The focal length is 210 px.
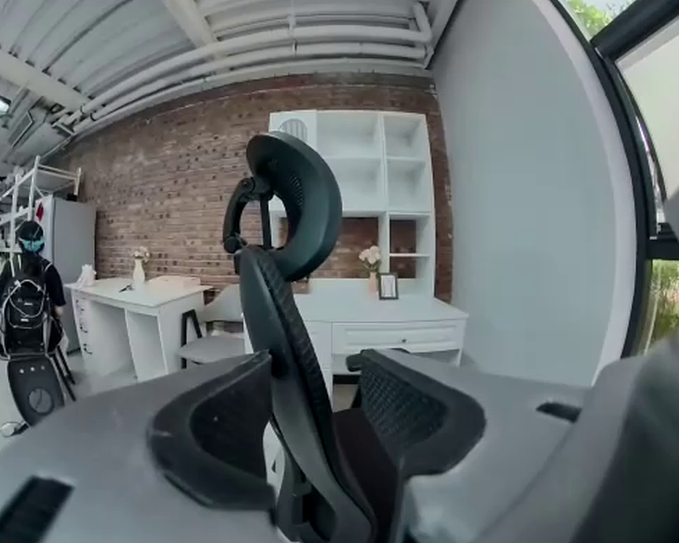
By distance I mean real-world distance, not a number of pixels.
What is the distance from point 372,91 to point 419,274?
1510 millimetres

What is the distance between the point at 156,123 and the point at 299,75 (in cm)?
149.3

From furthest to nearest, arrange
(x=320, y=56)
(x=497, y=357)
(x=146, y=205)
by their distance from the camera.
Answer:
(x=146, y=205) > (x=320, y=56) > (x=497, y=357)

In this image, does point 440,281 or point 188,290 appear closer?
point 188,290

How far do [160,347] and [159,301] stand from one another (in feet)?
1.221

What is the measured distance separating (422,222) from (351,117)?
0.825 m

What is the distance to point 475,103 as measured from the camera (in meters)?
0.995

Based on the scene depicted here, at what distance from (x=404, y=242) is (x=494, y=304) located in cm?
71.2

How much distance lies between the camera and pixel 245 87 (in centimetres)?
131.4

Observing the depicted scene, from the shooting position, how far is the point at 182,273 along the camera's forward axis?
148.3cm

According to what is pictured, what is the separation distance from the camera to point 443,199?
149.0cm

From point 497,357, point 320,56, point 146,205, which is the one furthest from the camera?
point 146,205

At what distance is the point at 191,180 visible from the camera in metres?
1.392

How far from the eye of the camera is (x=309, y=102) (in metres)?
1.362

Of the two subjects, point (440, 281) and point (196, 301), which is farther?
point (440, 281)

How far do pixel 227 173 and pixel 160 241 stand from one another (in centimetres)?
86.7

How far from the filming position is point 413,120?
1.155 meters

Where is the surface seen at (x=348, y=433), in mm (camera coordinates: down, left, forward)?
(516, -39, 594)

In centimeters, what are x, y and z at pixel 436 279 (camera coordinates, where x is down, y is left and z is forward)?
(6.6, -73.4, 155.4)

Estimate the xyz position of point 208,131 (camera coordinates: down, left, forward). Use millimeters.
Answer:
(-1186, 1106, 1347)

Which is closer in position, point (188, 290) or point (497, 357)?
point (497, 357)

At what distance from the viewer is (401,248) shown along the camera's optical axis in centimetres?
150.4

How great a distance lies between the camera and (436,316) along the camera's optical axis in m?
0.907
